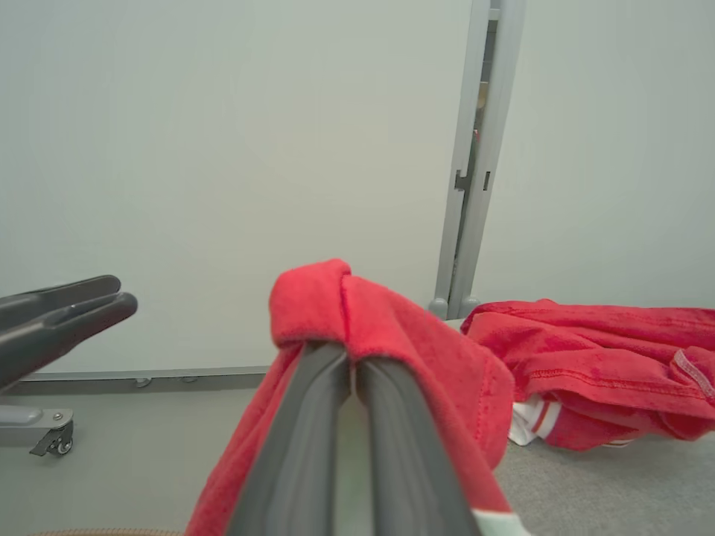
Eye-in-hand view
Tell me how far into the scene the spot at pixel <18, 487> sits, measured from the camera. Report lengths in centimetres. 57.9 cm
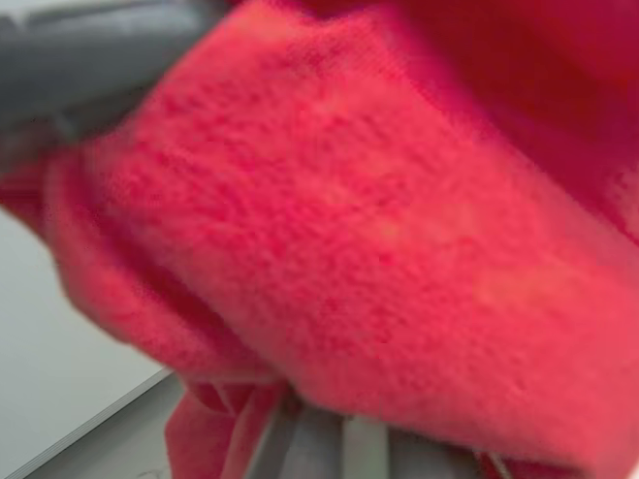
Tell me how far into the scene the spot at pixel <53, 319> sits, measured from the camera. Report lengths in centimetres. 54.7 cm
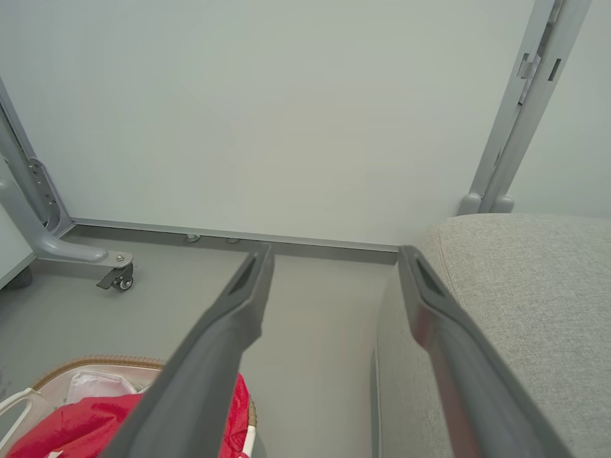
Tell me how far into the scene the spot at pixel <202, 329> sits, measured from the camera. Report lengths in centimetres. 7.5 cm
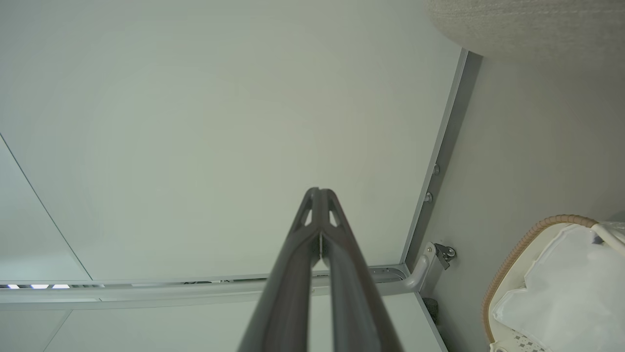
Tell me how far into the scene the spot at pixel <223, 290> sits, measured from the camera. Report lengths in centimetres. 81.5 cm
